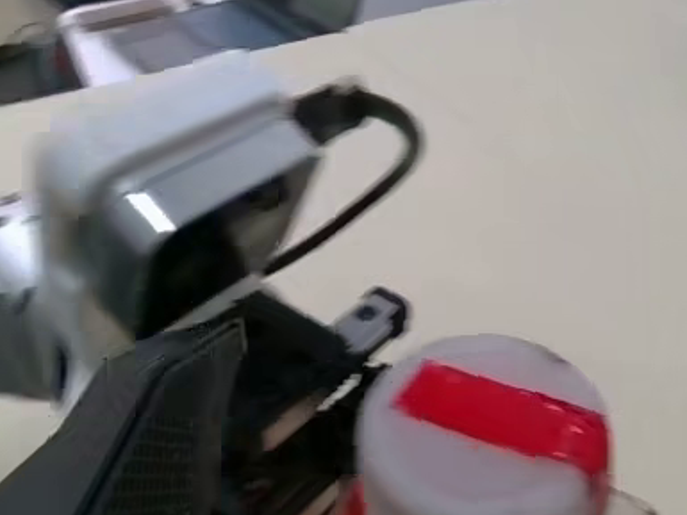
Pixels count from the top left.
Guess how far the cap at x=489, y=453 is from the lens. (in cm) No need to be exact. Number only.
10
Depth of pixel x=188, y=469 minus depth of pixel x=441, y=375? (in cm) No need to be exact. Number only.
-3
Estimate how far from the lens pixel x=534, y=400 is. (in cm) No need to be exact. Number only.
10
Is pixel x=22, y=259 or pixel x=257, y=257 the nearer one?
pixel x=257, y=257
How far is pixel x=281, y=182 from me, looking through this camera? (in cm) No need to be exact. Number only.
14
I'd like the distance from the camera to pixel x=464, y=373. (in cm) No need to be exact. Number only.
11
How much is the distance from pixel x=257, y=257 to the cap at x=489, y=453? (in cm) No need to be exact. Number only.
8
